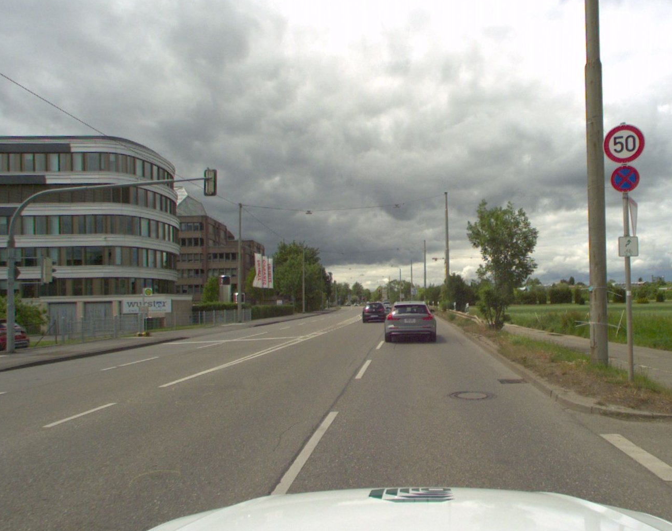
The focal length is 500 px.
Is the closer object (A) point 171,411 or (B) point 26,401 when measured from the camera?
(A) point 171,411

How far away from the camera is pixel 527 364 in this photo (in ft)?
31.9

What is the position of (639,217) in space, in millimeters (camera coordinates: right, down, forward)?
(4848, -759, 7456)

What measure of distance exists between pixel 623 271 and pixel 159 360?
13055mm

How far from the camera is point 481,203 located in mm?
19069

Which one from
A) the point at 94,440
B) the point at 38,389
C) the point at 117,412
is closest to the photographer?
the point at 94,440

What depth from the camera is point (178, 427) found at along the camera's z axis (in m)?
6.46

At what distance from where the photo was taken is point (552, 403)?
6.86 meters

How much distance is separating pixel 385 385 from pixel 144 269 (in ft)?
188

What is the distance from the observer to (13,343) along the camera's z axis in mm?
18848

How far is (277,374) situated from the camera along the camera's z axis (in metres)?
10.7

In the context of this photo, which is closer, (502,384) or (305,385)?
(502,384)

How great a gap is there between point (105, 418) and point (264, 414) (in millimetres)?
2153

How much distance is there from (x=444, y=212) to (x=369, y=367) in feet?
109

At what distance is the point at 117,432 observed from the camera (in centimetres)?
628

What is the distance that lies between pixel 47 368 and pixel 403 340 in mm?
11236

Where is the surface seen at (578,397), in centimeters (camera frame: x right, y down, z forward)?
(352, 188, 676)

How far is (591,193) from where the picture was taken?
8.60 metres

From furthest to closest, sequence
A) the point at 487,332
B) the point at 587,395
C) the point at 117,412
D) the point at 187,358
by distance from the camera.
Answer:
the point at 487,332 → the point at 187,358 → the point at 117,412 → the point at 587,395

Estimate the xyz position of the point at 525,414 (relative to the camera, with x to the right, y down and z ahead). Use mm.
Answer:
(2555, 1957, 6300)

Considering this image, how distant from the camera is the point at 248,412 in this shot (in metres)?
7.13

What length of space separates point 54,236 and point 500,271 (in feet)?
183
